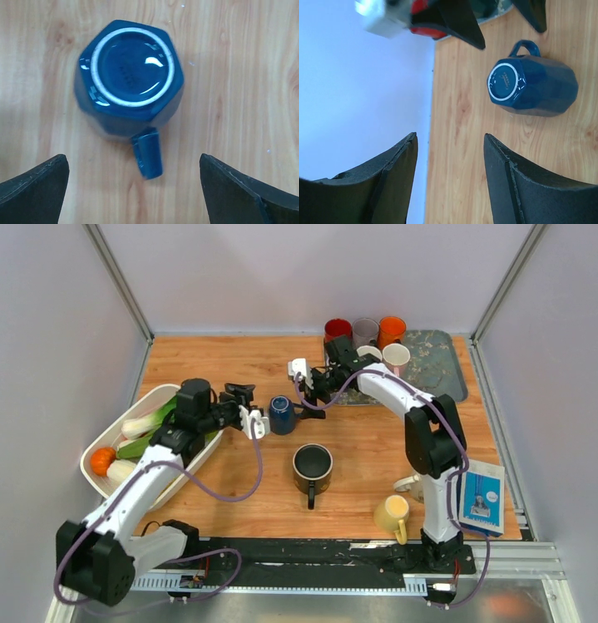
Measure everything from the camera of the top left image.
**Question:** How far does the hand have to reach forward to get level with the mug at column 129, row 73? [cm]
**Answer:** Around 3.3 centimeters forward.

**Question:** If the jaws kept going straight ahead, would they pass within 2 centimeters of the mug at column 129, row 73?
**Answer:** no

